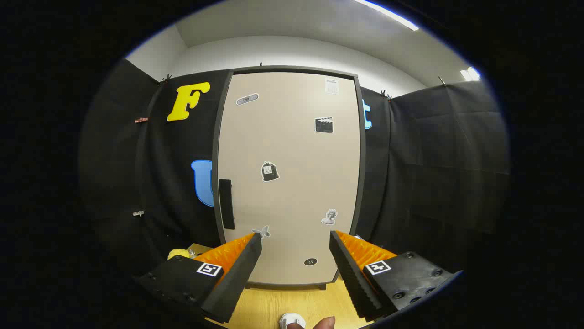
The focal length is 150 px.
The distance from the camera to the black handle seen at (226, 204) is 0.339 meters.
The photo places the beige door seen at (292, 183) at a depth of 0.349 meters.
In this image, the depth of point (406, 184) is roughly 0.765 meters.
The 3D distance between the beige door seen at (292, 183) and point (346, 257) comes to 0.265 meters.
